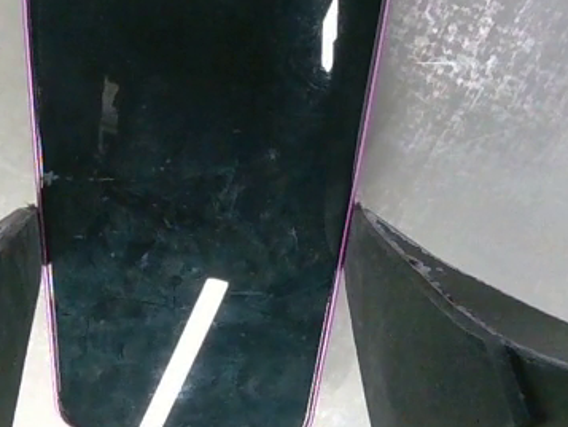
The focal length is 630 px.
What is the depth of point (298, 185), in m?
0.142
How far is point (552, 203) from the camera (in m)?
0.156
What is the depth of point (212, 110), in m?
0.136
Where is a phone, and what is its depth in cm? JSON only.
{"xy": [206, 19], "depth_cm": 12.8}
